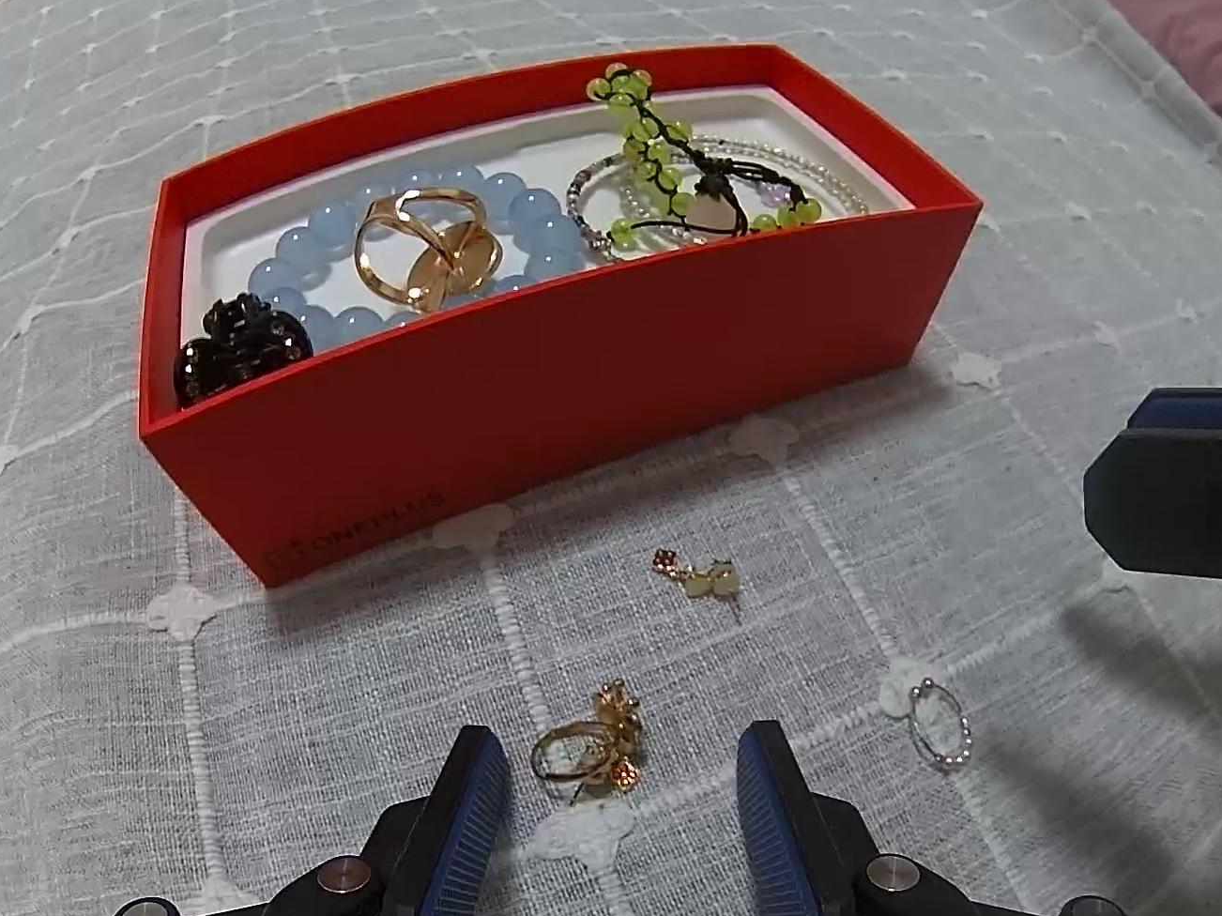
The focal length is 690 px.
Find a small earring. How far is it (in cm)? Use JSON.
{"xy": [702, 576], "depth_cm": 14.5}
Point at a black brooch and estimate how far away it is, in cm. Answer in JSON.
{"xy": [237, 358], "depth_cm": 10.3}
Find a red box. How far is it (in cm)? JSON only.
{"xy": [589, 391], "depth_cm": 13.5}
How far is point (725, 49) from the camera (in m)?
0.163
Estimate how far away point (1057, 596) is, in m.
0.142
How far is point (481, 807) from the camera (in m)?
0.102
